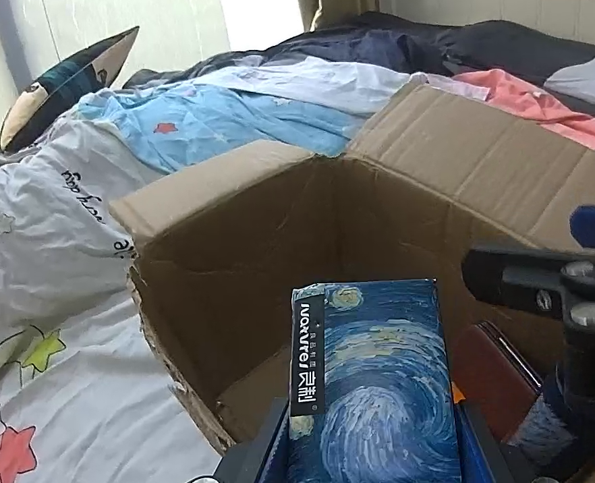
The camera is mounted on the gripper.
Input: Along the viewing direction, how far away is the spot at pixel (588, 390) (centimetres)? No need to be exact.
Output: 6
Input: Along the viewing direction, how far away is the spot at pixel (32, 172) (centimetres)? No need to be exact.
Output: 48
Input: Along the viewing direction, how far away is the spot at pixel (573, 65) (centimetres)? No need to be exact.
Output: 75
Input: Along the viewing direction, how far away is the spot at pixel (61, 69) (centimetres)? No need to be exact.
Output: 72
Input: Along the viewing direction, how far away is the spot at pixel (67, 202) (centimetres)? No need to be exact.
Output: 47
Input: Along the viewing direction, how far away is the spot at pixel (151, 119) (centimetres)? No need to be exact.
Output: 61
